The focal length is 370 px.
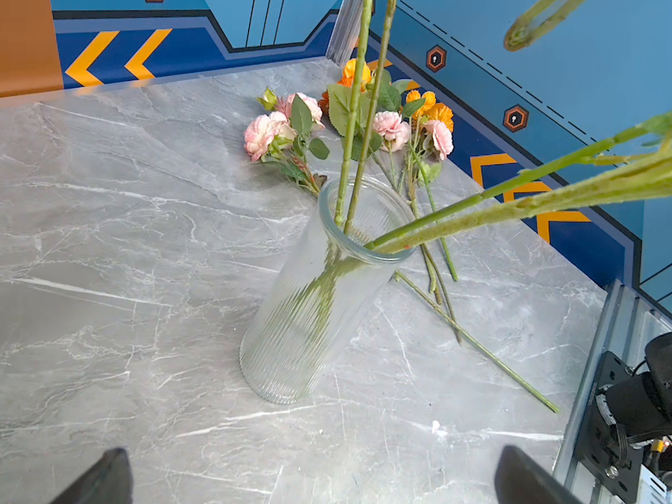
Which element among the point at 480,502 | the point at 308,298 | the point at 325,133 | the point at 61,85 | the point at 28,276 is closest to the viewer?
the point at 308,298

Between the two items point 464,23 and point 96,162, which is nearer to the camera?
point 96,162

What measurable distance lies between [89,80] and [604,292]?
0.89 meters

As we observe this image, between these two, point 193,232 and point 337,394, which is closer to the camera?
point 337,394

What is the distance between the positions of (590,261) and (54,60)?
93.6 centimetres

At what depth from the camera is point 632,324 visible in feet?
2.13

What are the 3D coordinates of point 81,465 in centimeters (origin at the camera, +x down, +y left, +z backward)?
(14.5, 18.6, -26.1)

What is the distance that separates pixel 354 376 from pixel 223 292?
0.16m

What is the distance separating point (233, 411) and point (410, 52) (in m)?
0.76

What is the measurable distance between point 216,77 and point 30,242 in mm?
405

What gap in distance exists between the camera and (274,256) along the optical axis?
446mm

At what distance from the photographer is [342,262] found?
219mm

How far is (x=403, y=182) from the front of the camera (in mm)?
648

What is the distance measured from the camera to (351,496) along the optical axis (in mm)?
321

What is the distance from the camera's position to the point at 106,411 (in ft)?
0.94

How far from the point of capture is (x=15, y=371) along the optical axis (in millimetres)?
278

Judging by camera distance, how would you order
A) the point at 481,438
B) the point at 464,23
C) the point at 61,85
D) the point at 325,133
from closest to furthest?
the point at 481,438 < the point at 61,85 < the point at 325,133 < the point at 464,23

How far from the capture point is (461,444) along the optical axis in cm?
39.2

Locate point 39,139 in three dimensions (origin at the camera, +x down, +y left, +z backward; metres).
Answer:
(-0.123, 0.346, -0.417)

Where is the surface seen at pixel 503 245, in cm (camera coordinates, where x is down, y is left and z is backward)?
(-1.1, -28.1, -64.9)

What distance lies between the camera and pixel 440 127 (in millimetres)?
696

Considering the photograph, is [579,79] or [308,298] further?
[579,79]

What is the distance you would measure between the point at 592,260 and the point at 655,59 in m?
0.32
